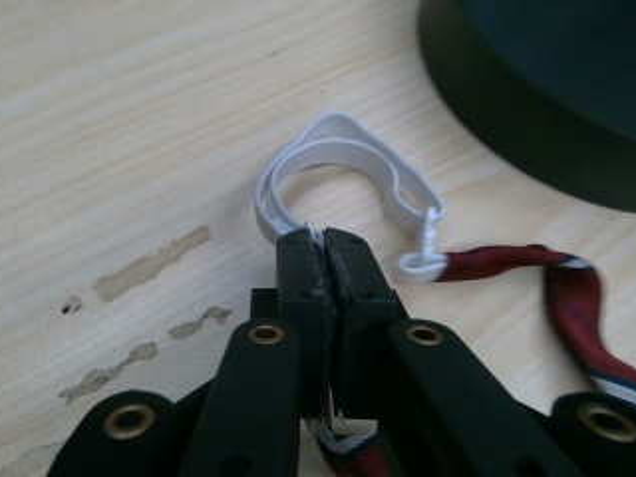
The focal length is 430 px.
(1) white neck strap visible? (yes/no)
Solution: yes
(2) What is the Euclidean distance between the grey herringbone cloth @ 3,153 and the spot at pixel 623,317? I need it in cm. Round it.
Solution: no grey herringbone cloth in this image
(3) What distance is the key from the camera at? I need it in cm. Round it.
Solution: no key in view
(4) Find the depth of the spot at pixel 545,392. I need it in cm. Round it.
Solution: 12 cm
